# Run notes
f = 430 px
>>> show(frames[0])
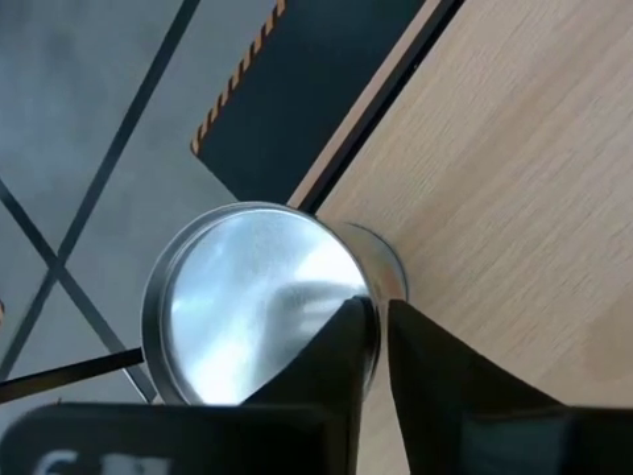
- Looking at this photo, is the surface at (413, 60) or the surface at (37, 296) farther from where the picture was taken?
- the surface at (37, 296)
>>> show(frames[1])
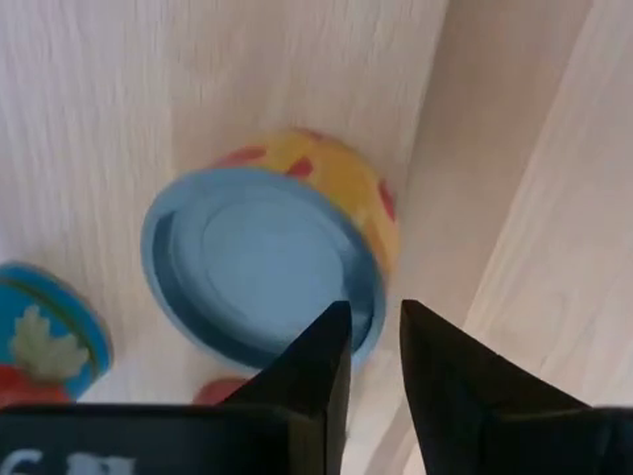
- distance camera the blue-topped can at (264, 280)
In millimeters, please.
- about 127 mm
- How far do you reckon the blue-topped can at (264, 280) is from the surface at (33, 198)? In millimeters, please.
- about 99 mm
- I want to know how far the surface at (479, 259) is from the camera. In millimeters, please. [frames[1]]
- about 168 mm
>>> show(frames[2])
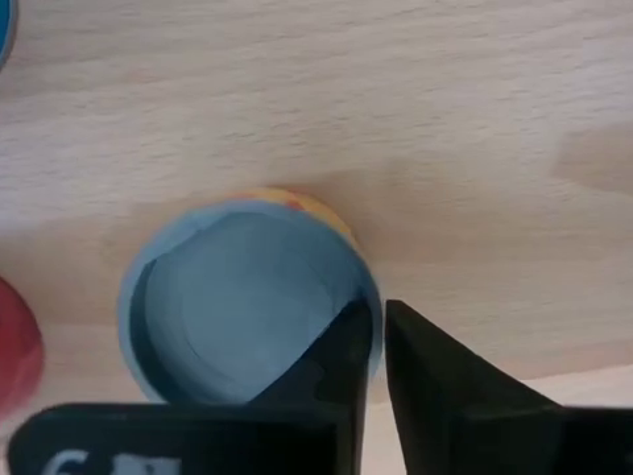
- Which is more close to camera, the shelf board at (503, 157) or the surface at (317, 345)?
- the surface at (317, 345)
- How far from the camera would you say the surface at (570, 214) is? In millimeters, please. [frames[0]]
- about 159 mm
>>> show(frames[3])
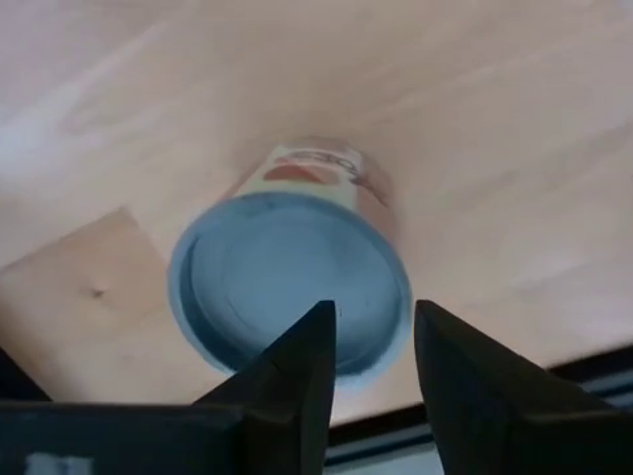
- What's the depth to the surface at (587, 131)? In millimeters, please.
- about 137 mm
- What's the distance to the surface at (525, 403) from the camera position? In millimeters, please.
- about 58 mm
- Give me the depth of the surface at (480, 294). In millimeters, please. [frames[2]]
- about 135 mm
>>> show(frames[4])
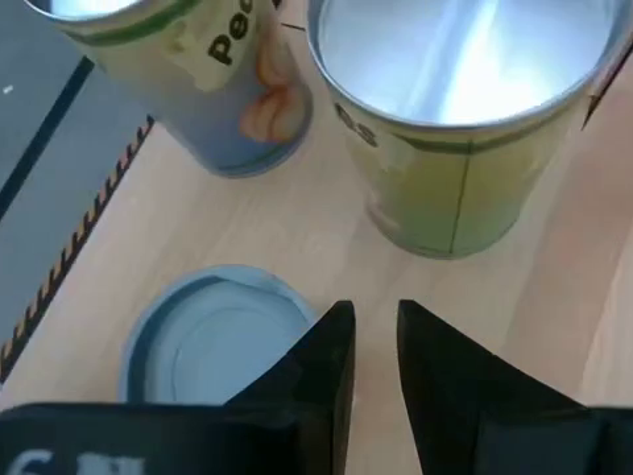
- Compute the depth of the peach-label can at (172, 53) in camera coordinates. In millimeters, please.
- about 130 mm
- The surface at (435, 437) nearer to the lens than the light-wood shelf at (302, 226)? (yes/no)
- yes
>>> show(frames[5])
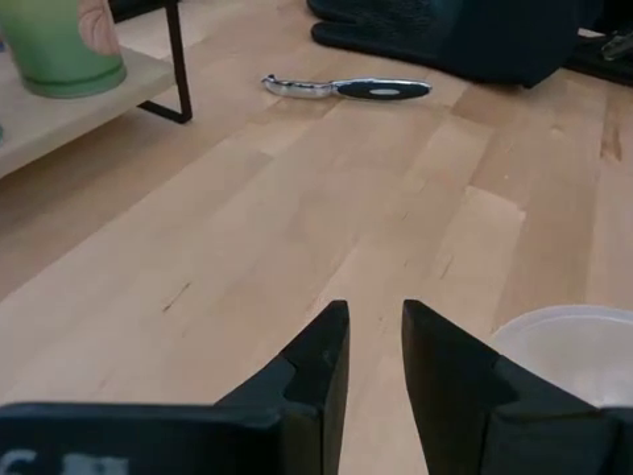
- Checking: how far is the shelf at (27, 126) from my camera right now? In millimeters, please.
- about 260 mm
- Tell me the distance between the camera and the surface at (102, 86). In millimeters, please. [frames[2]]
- about 124 mm
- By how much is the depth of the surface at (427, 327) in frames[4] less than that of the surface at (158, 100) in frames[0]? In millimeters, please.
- 1302 mm
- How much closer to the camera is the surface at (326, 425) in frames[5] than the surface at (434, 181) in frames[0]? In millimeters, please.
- 122 mm
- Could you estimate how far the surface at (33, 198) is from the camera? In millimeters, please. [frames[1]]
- about 161 mm
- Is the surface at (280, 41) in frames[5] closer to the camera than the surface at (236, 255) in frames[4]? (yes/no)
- no
